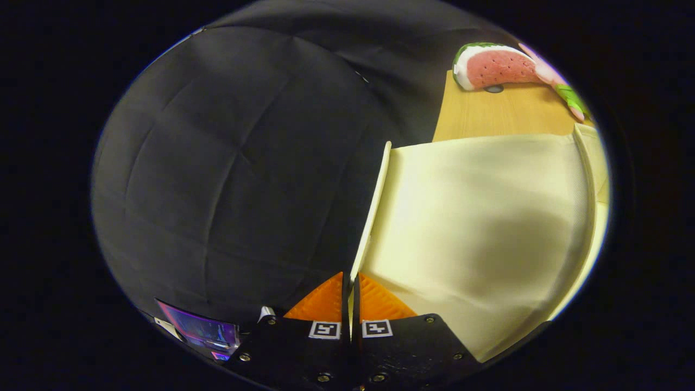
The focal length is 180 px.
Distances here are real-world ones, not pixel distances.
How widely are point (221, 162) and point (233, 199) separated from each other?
13.3cm

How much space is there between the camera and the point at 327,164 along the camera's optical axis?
1.981 feet

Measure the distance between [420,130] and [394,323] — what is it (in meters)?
0.95

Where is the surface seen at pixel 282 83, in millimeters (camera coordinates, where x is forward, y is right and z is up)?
(444, -245, 471)

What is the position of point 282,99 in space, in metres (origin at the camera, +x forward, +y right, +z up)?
(0.465, -0.235, 0.392)

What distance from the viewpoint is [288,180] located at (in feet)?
1.76

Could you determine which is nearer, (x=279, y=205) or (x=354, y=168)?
(x=279, y=205)

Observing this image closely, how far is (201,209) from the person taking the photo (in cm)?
37.6

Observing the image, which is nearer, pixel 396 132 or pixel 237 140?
pixel 237 140

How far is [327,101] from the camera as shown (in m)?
0.55

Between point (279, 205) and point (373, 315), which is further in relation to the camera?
point (279, 205)

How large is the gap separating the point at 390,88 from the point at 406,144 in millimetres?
322

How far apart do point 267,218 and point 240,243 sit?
0.13m

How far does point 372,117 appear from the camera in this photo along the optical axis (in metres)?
0.65

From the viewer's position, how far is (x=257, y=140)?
1.498 ft

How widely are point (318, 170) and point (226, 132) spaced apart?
345 mm

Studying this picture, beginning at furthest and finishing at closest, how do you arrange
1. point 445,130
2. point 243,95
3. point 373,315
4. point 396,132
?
1. point 396,132
2. point 243,95
3. point 445,130
4. point 373,315

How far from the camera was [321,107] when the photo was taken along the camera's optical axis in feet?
1.78

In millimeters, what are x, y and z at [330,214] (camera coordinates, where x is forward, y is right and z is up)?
(640, -83, -48)

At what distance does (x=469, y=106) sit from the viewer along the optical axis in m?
0.28

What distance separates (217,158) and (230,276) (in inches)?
17.02

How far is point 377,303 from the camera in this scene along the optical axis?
0.10 meters

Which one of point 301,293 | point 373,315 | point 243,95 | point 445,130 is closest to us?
point 373,315
